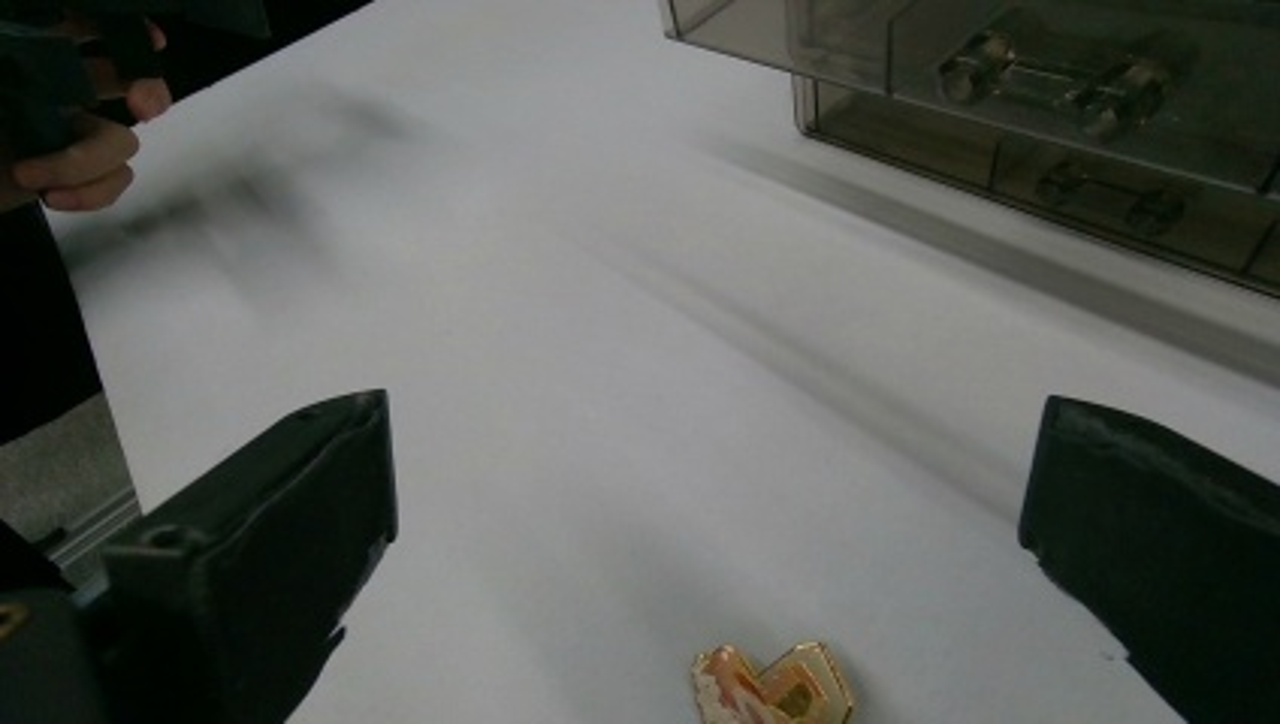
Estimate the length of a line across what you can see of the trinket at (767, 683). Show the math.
Actual size ≈ 3.2 cm
Endpoints: (695, 683), (846, 683)
Apparent size = 846 - 695 = 151 px
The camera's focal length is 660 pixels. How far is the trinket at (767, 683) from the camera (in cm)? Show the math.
Depth = focal length * actual size / apparent size = 660 * 3.2 / 151 = 14.0 cm
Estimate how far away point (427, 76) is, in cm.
40.4
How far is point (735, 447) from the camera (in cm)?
18.5
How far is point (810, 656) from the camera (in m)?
0.136
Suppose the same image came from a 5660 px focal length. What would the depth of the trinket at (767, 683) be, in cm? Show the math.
Depth = focal length * actual size / apparent size = 5660 * 3.2 / 151 = 119.9 cm
